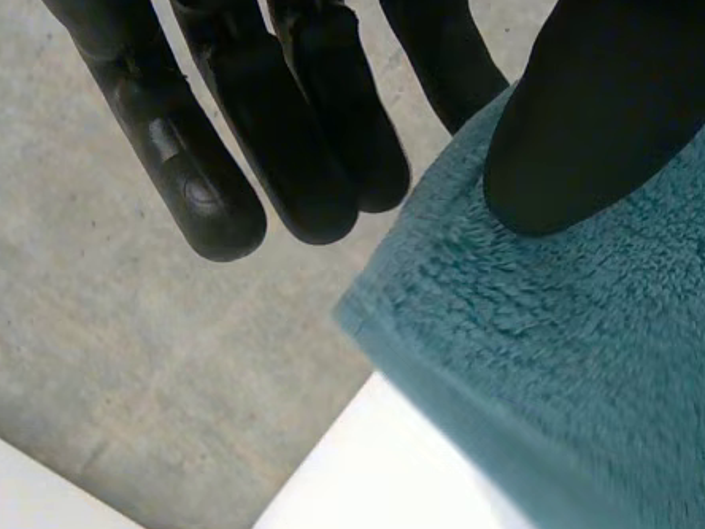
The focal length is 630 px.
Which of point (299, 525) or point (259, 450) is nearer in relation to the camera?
point (299, 525)

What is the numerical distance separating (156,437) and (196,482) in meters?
0.049

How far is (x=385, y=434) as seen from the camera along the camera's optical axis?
411 millimetres

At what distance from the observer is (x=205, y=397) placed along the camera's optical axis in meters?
0.505

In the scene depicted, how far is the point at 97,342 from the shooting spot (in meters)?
0.492

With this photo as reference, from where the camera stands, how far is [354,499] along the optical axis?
383 mm

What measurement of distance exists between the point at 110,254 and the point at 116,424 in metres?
0.135

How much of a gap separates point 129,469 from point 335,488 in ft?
0.619

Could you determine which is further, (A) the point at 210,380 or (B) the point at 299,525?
(A) the point at 210,380

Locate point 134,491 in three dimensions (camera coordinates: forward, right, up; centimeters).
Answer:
(51.1, -17.4, -18.2)

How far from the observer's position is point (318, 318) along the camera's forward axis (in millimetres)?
504

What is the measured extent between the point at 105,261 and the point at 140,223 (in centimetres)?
3.9

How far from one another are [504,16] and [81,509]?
1.614 feet

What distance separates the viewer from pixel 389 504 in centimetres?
33.9

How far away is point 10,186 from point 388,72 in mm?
294

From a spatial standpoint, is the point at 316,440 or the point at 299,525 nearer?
the point at 299,525

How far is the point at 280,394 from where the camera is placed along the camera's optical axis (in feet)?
1.673

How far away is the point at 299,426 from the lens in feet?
1.689

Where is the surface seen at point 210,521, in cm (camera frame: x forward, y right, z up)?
(52.0, -11.5, -21.0)

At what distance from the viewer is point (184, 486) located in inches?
20.25

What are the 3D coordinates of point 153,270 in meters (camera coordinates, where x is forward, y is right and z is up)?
(0.488, -0.152, -0.005)
